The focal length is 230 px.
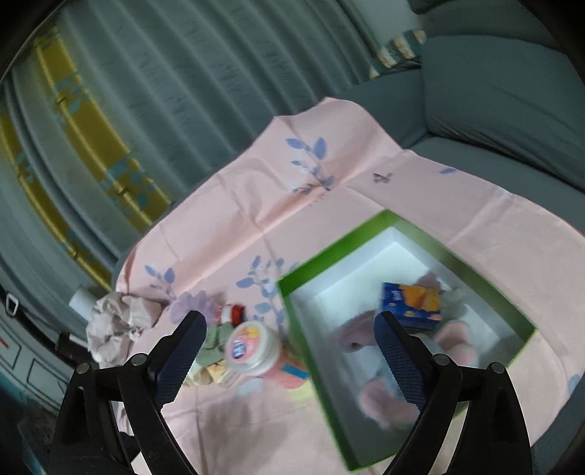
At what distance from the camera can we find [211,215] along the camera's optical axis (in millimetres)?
611

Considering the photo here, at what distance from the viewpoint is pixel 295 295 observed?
0.350 metres

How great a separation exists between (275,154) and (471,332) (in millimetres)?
592

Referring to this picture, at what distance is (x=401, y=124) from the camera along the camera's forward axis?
0.571m

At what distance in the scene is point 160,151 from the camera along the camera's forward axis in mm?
847

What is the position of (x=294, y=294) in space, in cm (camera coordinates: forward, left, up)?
(34.8, -0.6, -7.0)

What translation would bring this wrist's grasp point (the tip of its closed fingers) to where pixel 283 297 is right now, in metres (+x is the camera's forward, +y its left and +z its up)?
(0.177, 0.012, -0.029)

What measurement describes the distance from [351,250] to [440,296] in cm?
15.1

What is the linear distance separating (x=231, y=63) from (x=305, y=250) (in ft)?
3.074

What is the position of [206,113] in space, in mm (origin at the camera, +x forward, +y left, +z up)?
(824, 379, 612)

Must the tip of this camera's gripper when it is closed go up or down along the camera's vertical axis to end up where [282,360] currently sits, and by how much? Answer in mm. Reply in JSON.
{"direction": "down", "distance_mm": 87}

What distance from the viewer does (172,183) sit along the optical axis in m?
0.944

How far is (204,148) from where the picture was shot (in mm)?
906

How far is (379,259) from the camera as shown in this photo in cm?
34.4

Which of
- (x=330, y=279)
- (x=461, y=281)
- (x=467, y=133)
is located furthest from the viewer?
(x=467, y=133)

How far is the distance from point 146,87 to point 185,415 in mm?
1201

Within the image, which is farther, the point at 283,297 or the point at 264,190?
the point at 264,190

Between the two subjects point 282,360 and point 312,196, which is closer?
point 282,360

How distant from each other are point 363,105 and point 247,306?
2.116ft

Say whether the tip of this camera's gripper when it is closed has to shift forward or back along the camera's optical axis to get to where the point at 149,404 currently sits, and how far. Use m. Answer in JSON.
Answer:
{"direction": "back", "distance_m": 0.084}

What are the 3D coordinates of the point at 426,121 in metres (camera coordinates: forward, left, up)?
(0.551, -0.446, 0.420)

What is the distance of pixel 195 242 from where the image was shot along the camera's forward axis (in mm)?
620

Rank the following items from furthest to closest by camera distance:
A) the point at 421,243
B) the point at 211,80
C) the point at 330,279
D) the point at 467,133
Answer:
the point at 211,80 → the point at 467,133 → the point at 330,279 → the point at 421,243

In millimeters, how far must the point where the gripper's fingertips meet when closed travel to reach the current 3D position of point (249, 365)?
125

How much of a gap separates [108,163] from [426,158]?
4.137ft

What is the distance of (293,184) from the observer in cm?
58.8
